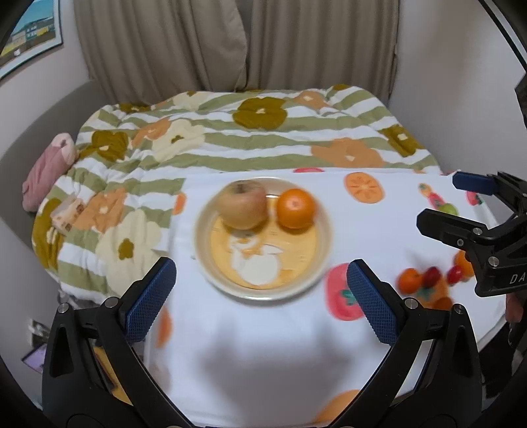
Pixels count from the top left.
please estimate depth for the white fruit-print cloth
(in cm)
19.7 cm.
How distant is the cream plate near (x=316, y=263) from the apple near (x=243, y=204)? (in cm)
12.2 cm.
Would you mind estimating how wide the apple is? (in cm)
7.2 cm.
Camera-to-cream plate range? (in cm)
24.6 cm.
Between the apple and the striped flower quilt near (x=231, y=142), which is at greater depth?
The striped flower quilt.
